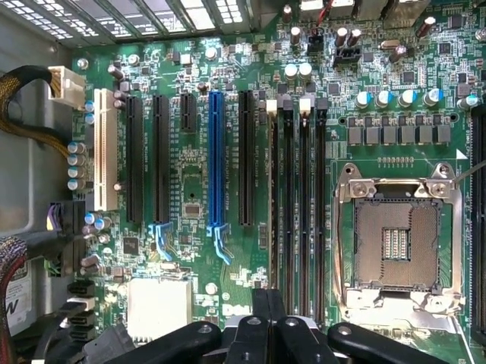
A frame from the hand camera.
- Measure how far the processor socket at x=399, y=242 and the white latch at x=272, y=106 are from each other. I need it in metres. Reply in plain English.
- Straight-line distance, the processor socket at x=399, y=242 to the white latch at x=272, y=106: 0.118 m.
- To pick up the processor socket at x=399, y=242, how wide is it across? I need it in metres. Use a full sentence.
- In reality, the processor socket at x=399, y=242 is 0.049 m wide.
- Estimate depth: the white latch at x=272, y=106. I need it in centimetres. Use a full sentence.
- In camera coordinates, the white latch at x=272, y=106 has a depth of 18.5 cm.
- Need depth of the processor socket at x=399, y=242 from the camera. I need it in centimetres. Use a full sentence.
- From where the picture was taken, the processor socket at x=399, y=242 is about 19.0 cm away.
